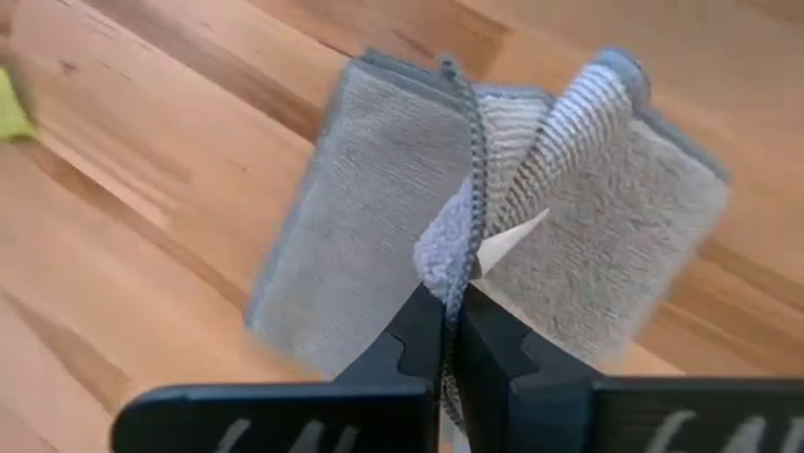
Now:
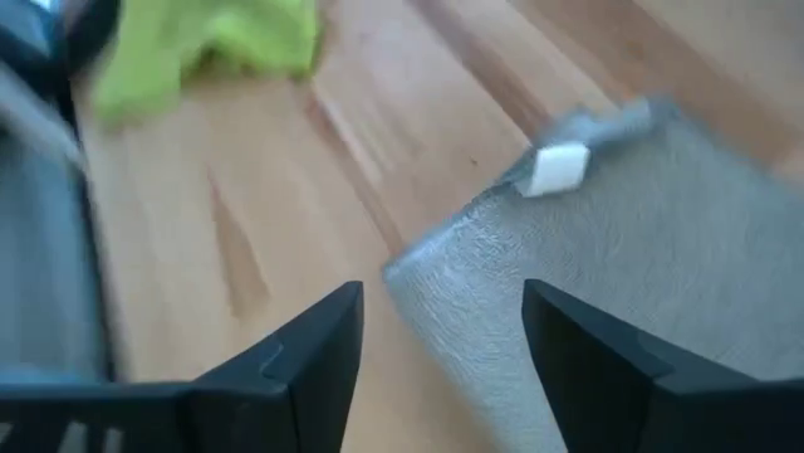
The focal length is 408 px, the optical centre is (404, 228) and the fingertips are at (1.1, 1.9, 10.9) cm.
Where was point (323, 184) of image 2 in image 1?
[118, 247]
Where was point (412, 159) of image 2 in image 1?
[186, 188]
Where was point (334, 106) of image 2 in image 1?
[81, 158]
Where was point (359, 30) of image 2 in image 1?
[57, 60]
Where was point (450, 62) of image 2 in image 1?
[179, 69]
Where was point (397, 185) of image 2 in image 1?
[190, 222]
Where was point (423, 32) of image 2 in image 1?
[128, 40]
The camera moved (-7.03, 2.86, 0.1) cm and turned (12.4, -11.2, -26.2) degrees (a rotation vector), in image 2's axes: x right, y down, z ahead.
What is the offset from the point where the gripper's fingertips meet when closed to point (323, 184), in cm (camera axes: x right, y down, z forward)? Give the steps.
In image 1: (118, 247)
Lens distortion: small
Corrected for the turn = (118, 247) rotated by (-12.4, 11.2, 26.2) degrees = (221, 228)
Shift in x = 221 - 323 = -102 px
Pixels from centre = 221 - 404 = -183 px
Depth = (focal length · move right - pixels from centre · move ahead) / shift = (408 · (-7.03) - (-183) · 0.1) / (-102) = (-2868.24 - (-18.3)) / (-102) = -2849.94 / (-102) = 27.9 cm
Right of the camera = (x - centre x) · depth / focal length = (323 - 404) · 27.9 / 408 = -5.5 cm
Down from the camera = (y - centre y) · depth / focal length = (184 - 228) · 27.9 / 408 = -3.0 cm
From the fingertips = (right, down, depth) - fingertips = (-5.5, -3.0, 27.9) - (1.1, 1.9, 10.9) = (-6.6, -4.9, 17.0) cm
Is that point where the fingertips would close? no
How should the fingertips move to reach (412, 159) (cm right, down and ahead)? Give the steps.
In image 1: (186, 188)
Lens distortion: small
Corrected for the turn = (186, 188) rotated by (-12.4, 11.2, 26.2) degrees = (297, 207)
Shift in x = 297 - 412 = -115 px
Pixels from centre = 297 - 404 = -107 px
Depth = (focal length · move right - pixels from centre · move ahead) / shift = (408 · (-7.03) - (-107) · 0.1) / (-115) = (-2868.24 - (-10.7)) / (-115) = -2857.54 / (-115) = 24.8 cm
Right of the camera = (x - centre x) · depth / focal length = (412 - 404) · 24.8 / 408 = 0.5 cm
Down from the camera = (y - centre y) · depth / focal length = (159 - 228) · 24.8 / 408 = -4.2 cm
From the fingertips = (right, down, depth) - fingertips = (0.5, -4.2, 24.8) - (1.1, 1.9, 10.9) = (-0.6, -6.1, 13.9) cm
Is that point where the fingertips would close? no
